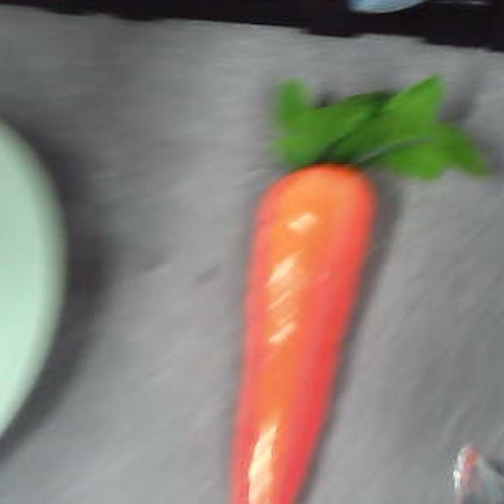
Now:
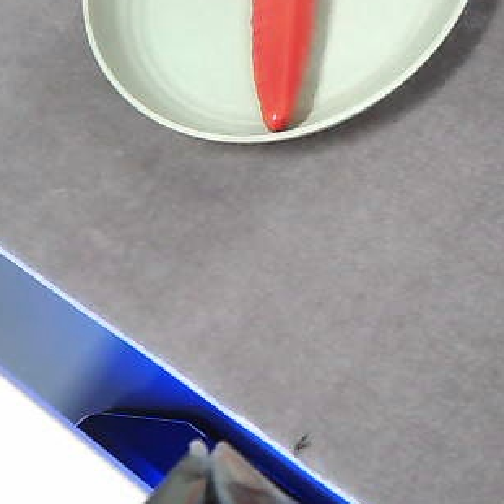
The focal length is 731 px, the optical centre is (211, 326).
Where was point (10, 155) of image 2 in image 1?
out of view
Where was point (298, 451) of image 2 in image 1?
out of view
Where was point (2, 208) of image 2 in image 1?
out of view
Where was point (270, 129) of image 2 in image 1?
out of view
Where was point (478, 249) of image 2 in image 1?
out of view
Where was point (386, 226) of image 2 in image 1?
out of view
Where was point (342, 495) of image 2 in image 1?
out of view
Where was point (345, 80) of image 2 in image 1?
out of view
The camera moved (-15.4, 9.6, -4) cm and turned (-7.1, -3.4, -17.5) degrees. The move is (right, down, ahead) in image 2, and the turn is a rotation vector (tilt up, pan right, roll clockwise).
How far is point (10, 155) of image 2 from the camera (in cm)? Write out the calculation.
In image 1: out of view, so can't triangulate
Depth ≈ 40.4 cm
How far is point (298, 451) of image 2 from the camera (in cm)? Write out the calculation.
In image 1: out of view, so can't triangulate
Depth ≈ 32.9 cm
